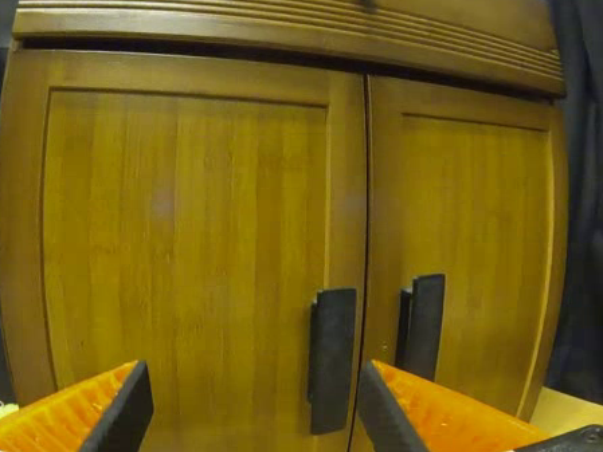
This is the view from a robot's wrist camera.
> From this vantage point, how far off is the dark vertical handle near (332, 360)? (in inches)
11.0 inches
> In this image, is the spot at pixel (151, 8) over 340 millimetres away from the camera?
No
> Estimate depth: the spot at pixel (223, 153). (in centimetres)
27.0 centimetres
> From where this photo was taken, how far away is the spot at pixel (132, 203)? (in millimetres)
251 millimetres
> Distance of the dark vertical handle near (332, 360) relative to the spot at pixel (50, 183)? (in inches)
8.8 inches
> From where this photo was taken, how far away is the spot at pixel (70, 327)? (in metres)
0.242 metres
